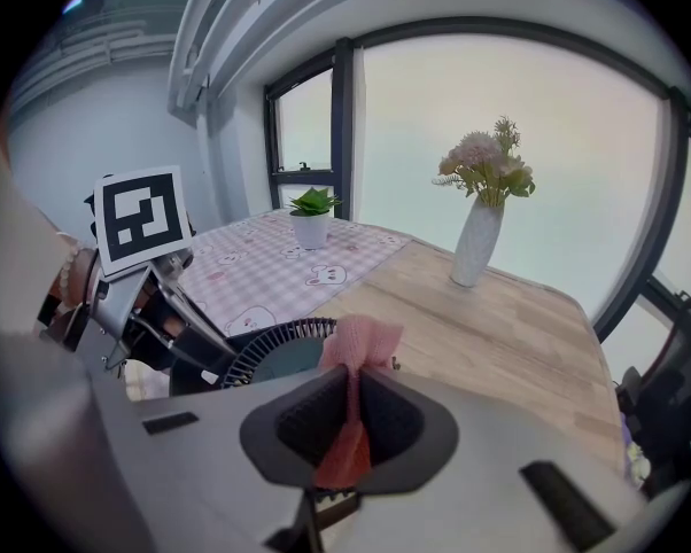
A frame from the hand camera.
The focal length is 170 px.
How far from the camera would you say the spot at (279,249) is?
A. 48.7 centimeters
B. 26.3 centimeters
A
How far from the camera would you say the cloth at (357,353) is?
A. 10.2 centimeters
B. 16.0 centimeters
A
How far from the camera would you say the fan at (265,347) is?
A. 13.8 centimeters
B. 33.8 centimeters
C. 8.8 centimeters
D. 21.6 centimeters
A
